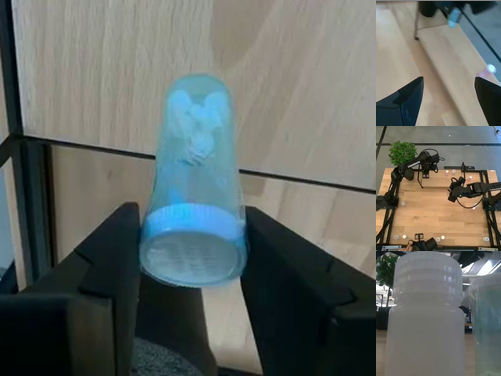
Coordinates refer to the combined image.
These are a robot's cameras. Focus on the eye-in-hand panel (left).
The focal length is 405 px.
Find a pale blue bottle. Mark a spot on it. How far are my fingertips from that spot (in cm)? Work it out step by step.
Where the fingertips would meet: at (196, 226), depth ≈ 11.0 cm
Pale blue bottle: at (191, 177), depth ≈ 9.1 cm
Ahead = object depth - fingertip depth = 9.1 - 11.0 = -1.9 cm
Right of the fingertips ≈ -0.3 cm
Down from the fingertips ≈ -1.4 cm
Total distance = sqrt(ahead^2 + right^2 + down^2) = sqrt((-1.9)^2 + (-0.3)^2 + (-1.4)^2) = 2.4 cm
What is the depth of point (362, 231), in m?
0.266
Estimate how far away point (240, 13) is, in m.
0.167
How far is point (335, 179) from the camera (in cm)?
19.9
